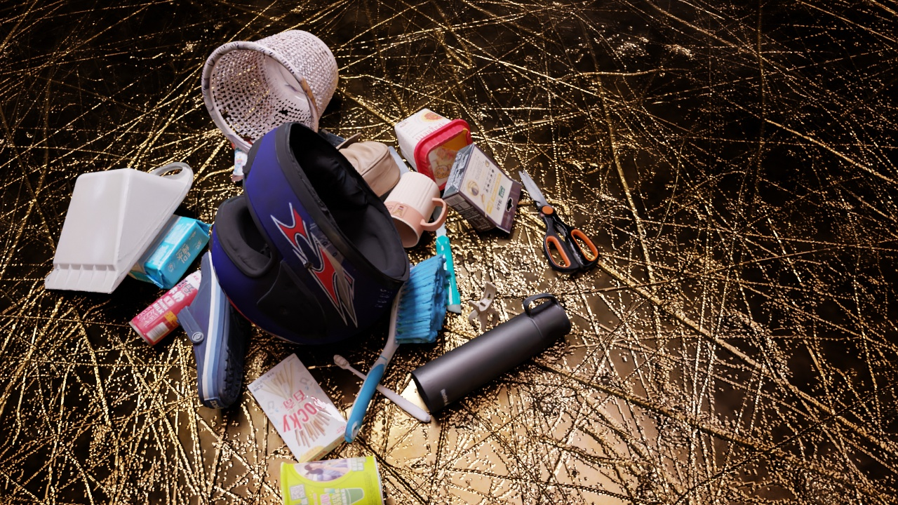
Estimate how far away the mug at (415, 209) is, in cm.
109.5
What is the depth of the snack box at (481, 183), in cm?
110.8
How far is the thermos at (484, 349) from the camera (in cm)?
94.8
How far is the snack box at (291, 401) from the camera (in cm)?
94.3
